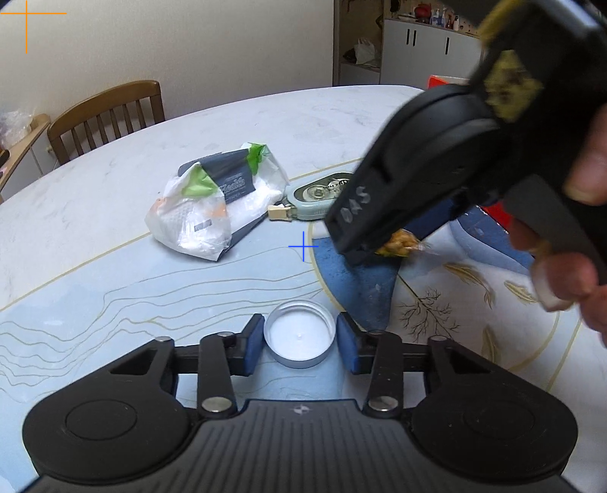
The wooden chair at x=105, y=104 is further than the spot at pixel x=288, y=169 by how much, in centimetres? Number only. 42.2
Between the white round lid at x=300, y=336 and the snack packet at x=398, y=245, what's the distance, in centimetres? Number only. 8.9
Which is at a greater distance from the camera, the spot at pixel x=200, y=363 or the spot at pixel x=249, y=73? spot at pixel x=249, y=73
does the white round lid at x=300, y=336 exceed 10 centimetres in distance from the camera yep
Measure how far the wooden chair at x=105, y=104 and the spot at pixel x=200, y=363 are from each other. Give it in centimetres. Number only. 106.8
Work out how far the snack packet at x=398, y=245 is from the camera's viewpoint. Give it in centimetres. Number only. 18.6
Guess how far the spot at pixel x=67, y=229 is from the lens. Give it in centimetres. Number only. 23.9
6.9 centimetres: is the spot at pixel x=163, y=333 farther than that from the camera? yep
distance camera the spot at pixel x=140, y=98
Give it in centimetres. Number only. 76.7
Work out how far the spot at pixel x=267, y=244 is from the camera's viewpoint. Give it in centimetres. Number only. 21.8
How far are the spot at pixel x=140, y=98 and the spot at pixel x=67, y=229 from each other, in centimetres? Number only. 79.2
